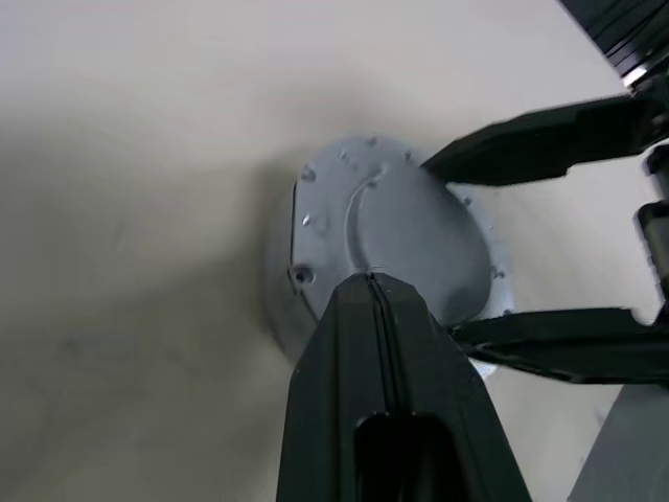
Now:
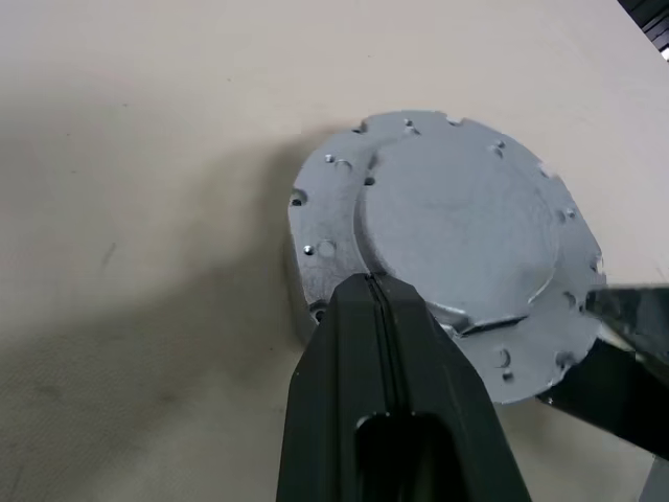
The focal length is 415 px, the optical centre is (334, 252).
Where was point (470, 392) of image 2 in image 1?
on the gripper
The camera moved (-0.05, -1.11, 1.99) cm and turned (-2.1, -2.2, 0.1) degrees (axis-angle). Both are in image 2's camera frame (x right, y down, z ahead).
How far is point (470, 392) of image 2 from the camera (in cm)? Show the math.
Same point in image 1: it moves with the camera, so can't triangulate
Depth by eye ≈ 6.1 cm
